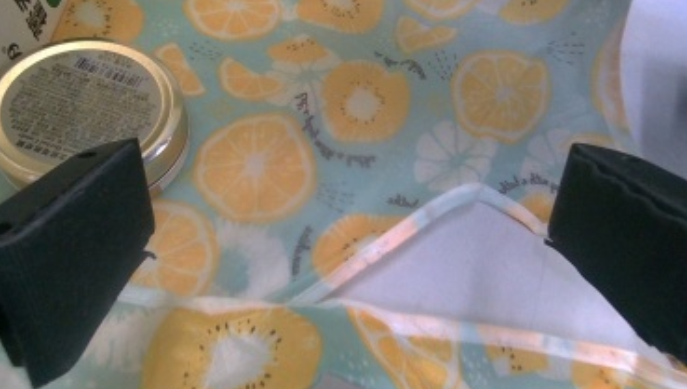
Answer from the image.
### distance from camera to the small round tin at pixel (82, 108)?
14.7 centimeters

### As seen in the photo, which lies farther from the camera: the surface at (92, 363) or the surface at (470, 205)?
the surface at (470, 205)

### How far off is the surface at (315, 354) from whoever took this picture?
13.9 centimeters

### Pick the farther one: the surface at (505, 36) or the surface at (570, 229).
the surface at (505, 36)

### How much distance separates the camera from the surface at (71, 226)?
6.1 centimeters

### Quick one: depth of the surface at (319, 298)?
15.2 centimeters

